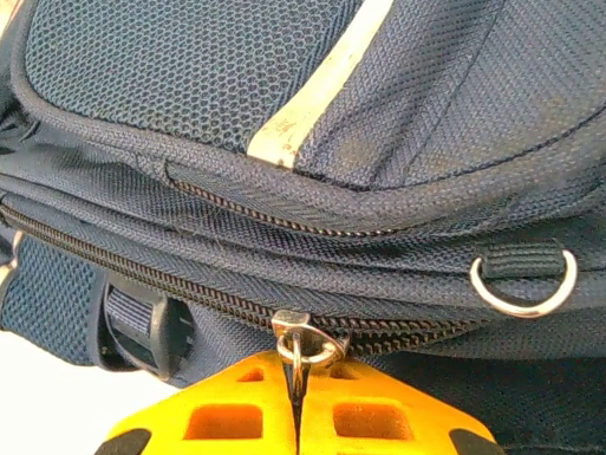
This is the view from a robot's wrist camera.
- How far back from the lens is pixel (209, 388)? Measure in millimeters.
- About 77mm
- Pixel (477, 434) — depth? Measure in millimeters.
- About 63mm
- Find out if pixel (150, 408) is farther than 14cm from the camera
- No
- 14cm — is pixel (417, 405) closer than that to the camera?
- Yes
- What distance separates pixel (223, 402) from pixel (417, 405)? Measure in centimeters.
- About 3.0cm
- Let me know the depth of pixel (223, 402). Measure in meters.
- About 0.073m
